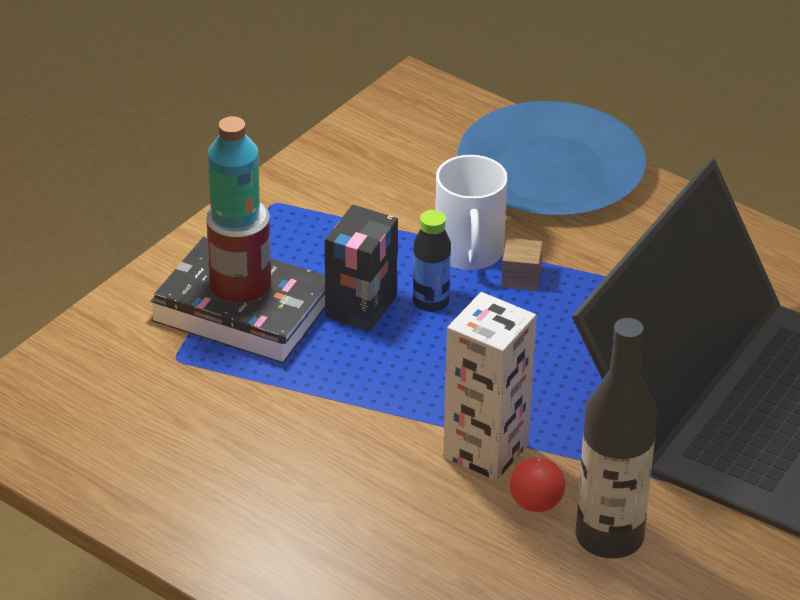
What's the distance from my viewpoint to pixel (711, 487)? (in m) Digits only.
2.84
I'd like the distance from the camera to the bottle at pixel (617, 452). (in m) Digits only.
2.67
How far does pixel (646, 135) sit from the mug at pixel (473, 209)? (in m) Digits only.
1.49
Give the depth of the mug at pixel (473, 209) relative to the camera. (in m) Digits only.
3.09
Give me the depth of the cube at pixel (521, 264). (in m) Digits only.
3.10
